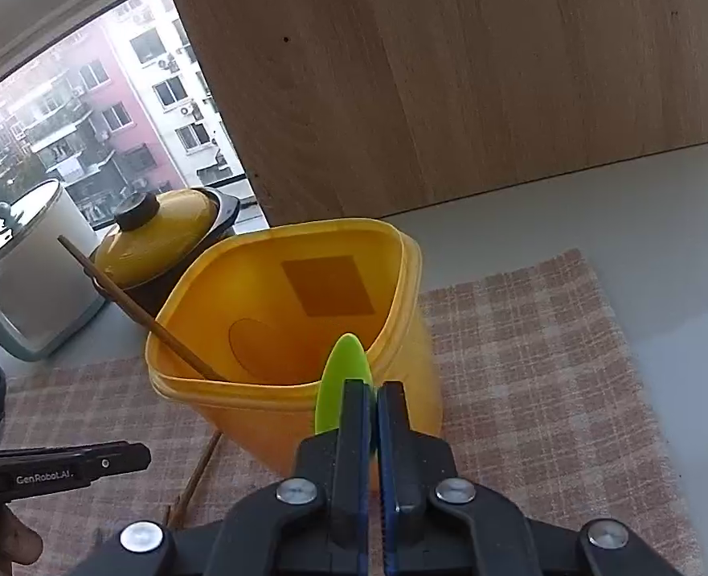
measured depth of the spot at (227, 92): 43.9 cm.
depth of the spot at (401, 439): 9.9 cm.
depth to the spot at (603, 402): 28.8 cm.
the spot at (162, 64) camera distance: 53.8 cm.
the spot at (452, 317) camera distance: 38.7 cm.
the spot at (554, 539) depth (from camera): 7.2 cm.
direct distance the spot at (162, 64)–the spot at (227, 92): 17.6 cm.
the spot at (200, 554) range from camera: 6.9 cm.
